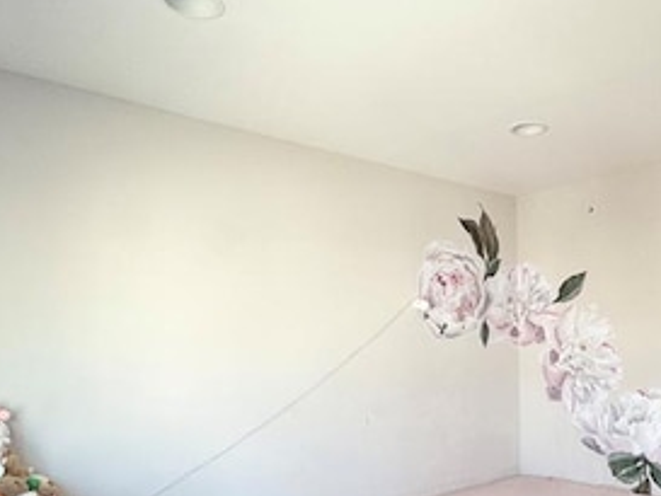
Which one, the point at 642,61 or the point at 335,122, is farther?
the point at 335,122

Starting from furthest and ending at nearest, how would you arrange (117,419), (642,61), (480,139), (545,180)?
(545,180) → (480,139) → (117,419) → (642,61)

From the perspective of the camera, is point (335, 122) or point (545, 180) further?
point (545, 180)

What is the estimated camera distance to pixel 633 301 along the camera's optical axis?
11.2ft

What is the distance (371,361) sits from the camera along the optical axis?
342cm

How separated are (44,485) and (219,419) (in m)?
0.77

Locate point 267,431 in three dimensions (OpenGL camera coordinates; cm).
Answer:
(-28, -89, -301)

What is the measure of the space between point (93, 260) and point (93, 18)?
3.01 ft

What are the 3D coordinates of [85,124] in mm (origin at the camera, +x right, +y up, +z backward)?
(-909, 445, -2816)

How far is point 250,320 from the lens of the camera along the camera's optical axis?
120 inches

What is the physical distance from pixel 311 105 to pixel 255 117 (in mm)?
304

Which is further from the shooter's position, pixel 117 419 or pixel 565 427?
pixel 565 427

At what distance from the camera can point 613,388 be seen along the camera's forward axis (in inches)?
136

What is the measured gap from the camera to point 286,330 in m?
3.15

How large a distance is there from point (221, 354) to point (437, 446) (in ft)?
4.82

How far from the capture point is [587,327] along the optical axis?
12.1 feet

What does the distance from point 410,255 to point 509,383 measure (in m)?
1.19

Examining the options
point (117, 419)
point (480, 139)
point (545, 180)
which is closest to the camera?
point (117, 419)

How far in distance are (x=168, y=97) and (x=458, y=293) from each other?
77.4 inches

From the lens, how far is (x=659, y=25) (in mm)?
1966

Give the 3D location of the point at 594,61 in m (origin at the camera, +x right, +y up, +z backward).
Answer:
(0.97, 0.66, -2.25)

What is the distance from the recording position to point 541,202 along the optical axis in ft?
13.5

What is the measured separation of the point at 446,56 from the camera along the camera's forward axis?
2.32m
